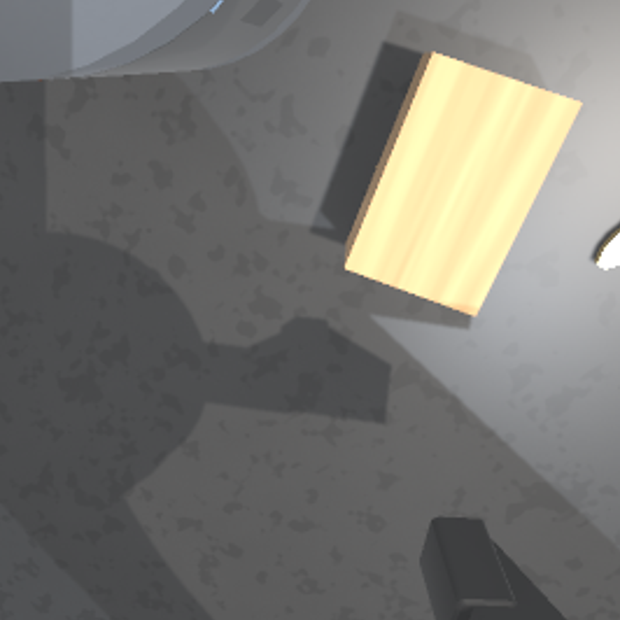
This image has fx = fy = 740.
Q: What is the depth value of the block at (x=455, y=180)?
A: 14.5 cm
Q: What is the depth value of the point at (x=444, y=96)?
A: 14.0 cm
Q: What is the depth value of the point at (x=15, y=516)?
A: 20.5 cm
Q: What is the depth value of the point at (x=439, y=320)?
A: 17.8 cm
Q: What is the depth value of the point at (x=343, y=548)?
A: 20.0 cm
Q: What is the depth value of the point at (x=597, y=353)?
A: 17.8 cm
